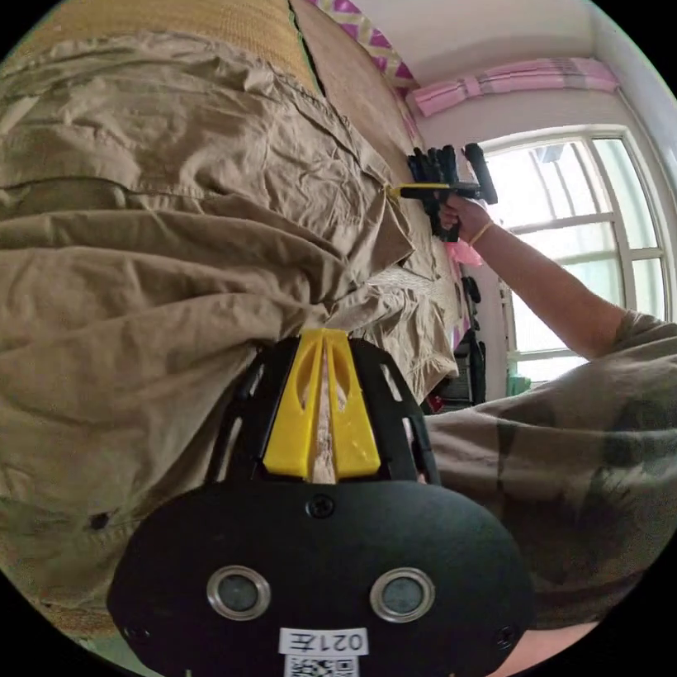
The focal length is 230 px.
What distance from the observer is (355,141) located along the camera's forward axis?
0.351m

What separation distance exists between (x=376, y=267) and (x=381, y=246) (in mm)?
51

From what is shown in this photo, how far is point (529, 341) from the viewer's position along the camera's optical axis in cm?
149.0

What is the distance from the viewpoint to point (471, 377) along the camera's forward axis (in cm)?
139.6

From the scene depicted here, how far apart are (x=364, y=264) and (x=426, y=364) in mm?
339

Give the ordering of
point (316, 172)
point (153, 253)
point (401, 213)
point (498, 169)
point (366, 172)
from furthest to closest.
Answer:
point (498, 169), point (401, 213), point (366, 172), point (316, 172), point (153, 253)

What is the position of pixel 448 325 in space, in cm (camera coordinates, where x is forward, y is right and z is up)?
(87.1, 43.9, 4.8)

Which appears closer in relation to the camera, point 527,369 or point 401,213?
point 401,213

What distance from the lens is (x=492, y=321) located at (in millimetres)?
1505

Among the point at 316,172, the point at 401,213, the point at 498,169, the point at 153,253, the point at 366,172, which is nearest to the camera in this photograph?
the point at 153,253

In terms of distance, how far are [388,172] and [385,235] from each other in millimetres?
240

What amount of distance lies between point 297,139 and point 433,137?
73.14 inches

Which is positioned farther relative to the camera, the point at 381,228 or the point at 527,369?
the point at 527,369

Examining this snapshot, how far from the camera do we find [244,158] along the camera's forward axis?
162mm

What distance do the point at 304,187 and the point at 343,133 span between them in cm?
19.9

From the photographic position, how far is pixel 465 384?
4.643 ft

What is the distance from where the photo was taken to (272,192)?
194 mm

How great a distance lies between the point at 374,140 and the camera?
464 millimetres

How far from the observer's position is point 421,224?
0.680 m

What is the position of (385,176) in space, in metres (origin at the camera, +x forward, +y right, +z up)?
(0.475, 0.119, 0.389)

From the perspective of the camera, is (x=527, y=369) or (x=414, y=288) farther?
(x=527, y=369)

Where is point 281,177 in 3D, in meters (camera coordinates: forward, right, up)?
(0.205, -0.058, 0.170)

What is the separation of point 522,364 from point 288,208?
204.0cm
